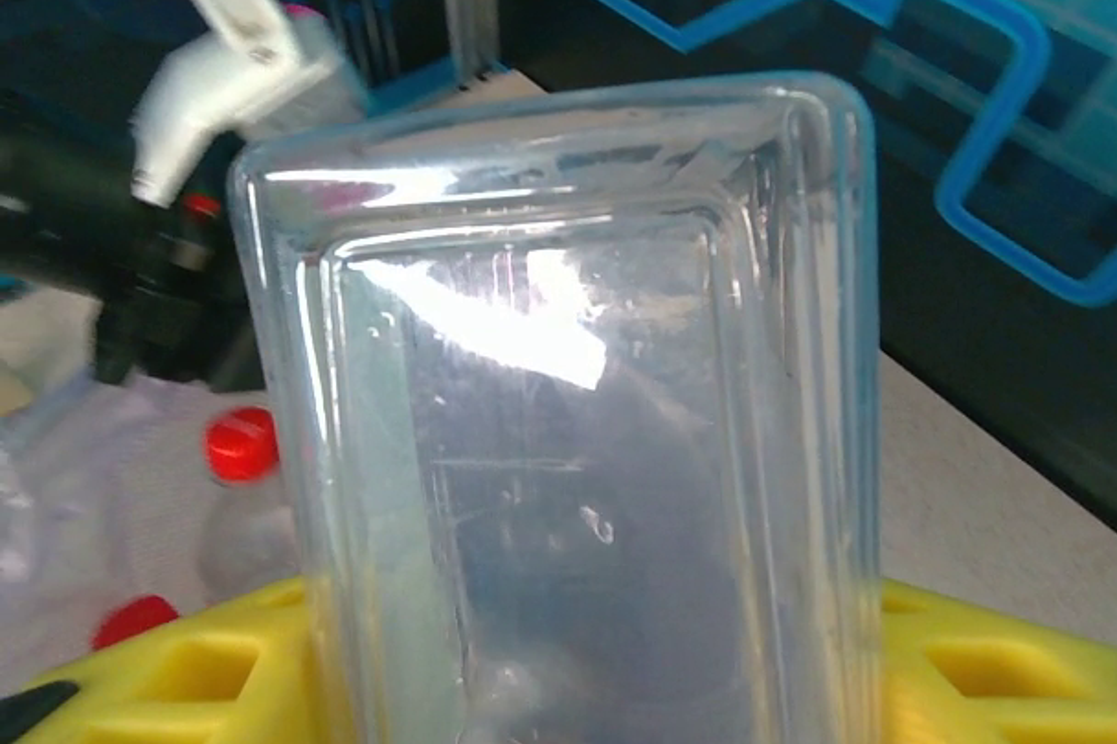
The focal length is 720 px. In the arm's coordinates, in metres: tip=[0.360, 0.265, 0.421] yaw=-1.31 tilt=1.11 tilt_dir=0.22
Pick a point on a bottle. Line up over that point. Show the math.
Bottle: at (247, 541)
Going straight down, the gripper lands at: (601, 603)
Error right in the picture ~ -0.138 m
Error up in the picture ~ 0.090 m
Picture right, in the arm's axes = (cos(yaw), sin(yaw)) = (cos(-1.31), sin(-1.31)) = (0.258, -0.966)
Picture up, in the arm's axes = (-sin(yaw), cos(yaw)) = (0.966, 0.258)
Move = error right * picture right + error up * picture up = -0.138 * (0.258, -0.966) + 0.090 * (0.966, 0.258) = (0.051, 0.157) m
New position = tip + move = (0.360, 0.265) + (0.051, 0.157) = (0.411, 0.422) m
Length of the move = sqrt(0.051**2 + 0.157**2) = 0.165 m
Lined up already (within 0.02 m)? 0.165 >= 0.02, so no
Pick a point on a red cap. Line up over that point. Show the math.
Red cap: at (243, 438)
Going straight down, the gripper lands at: (601, 603)
Error right in the picture ~ -0.130 m
Error up in the picture ~ 0.113 m
Picture right, in the arm's axes = (cos(yaw), sin(yaw)) = (cos(-1.31), sin(-1.31)) = (0.258, -0.966)
Picture up, in the arm's axes = (-sin(yaw), cos(yaw)) = (0.966, 0.258)
Move = error right * picture right + error up * picture up = -0.130 * (0.258, -0.966) + 0.113 * (0.966, 0.258) = (0.076, 0.155) m
New position = tip + move = (0.360, 0.265) + (0.076, 0.155) = (0.436, 0.420) m
Length of the move = sqrt(0.076**2 + 0.155**2) = 0.173 m
Lined up already (within 0.02 m)? 0.173 >= 0.02, so no
